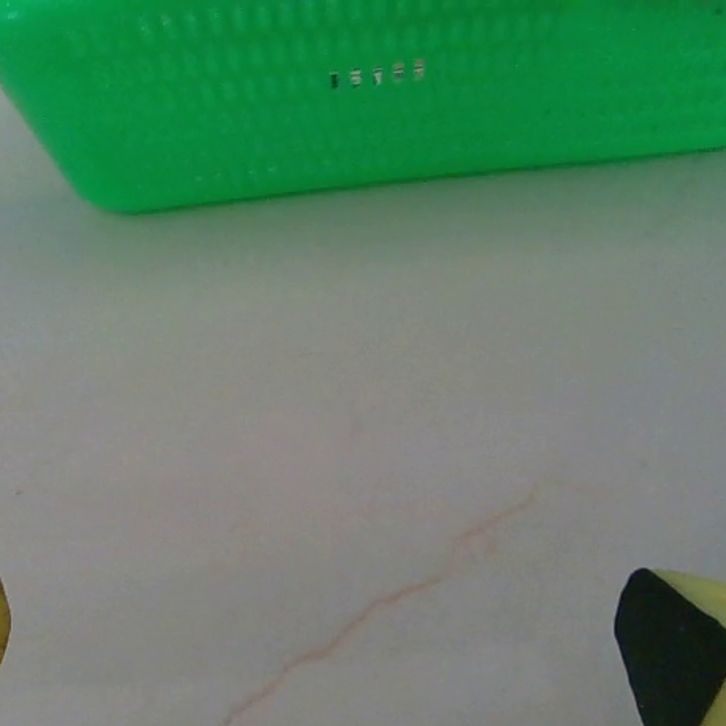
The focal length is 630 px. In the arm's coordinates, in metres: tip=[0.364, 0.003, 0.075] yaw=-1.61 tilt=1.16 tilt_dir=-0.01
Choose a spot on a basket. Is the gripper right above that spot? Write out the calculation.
Basket: at (162, 103)
Where the gripper would land: (329, 699)
Error right in the picture ≈ -0.052 m
Error up in the picture ≈ 0.170 m
Picture right, in the arm's axes = (cos(yaw), sin(yaw)) = (cos(-1.61), sin(-1.61)) = (-0.039, -0.999)
Picture up, in the arm's axes = (-sin(yaw), cos(yaw)) = (0.999, -0.039)
Move = error right × picture right + error up × picture up = -0.052 × (-0.039, -0.999) + 0.170 × (0.999, -0.039) = (0.172, 0.045) m
Target = tip + move = (0.364, 0.003) + (0.172, 0.045) = (0.536, 0.048) m
Length of the move = √(0.172² + 0.045²) = 0.178 m
Lined up (within 0.02 m)? 0.178 ≥ 0.02, so no
